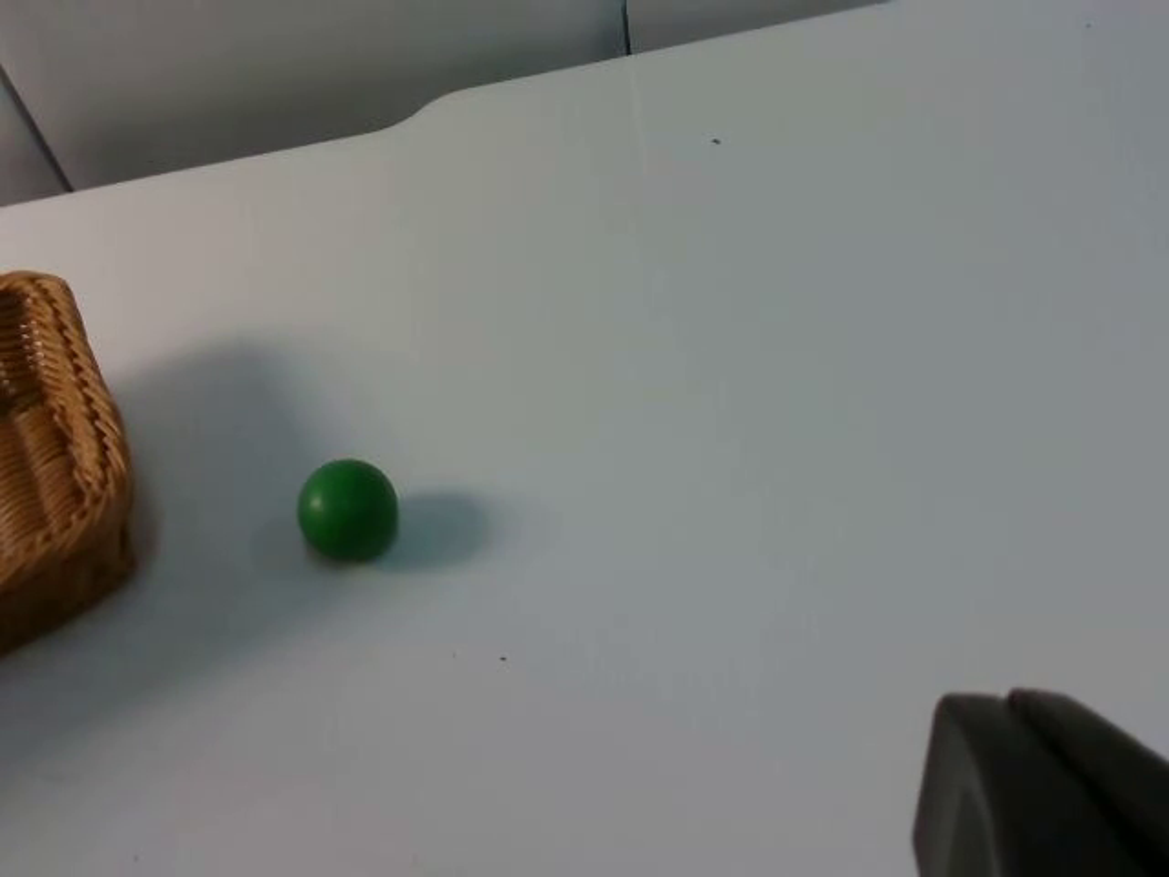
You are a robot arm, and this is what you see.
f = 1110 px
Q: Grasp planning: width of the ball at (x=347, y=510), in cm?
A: 4.3 cm.
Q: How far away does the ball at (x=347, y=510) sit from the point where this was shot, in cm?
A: 47.4 cm.
